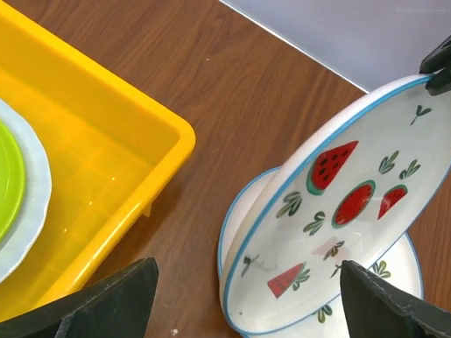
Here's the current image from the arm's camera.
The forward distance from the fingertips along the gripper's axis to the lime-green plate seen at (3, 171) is 3.5 inches.
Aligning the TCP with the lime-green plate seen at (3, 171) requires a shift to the left.
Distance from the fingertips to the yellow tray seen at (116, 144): 8.3 inches.
